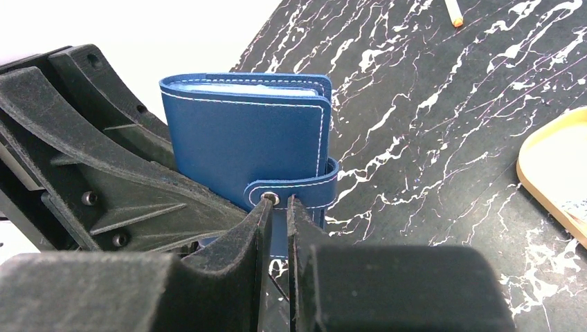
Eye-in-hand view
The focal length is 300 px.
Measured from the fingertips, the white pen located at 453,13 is 0.424 m away.
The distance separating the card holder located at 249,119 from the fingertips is 0.046 m.
